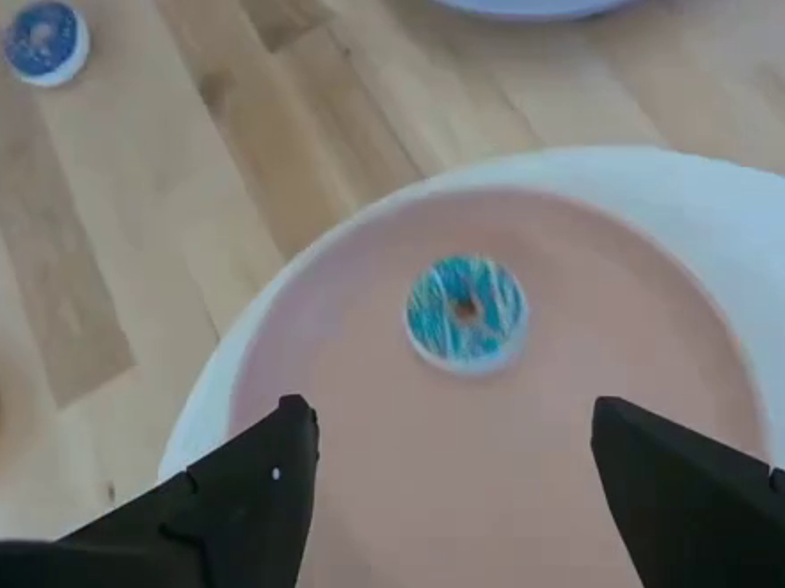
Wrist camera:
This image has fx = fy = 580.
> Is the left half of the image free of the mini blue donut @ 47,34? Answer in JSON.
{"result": "no"}
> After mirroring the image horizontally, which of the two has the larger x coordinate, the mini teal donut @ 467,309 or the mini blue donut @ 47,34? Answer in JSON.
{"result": "the mini blue donut"}
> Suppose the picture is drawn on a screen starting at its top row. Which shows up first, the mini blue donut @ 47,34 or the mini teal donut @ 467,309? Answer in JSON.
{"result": "the mini blue donut"}
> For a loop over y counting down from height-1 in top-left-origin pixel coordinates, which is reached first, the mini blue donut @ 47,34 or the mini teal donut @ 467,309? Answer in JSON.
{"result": "the mini teal donut"}
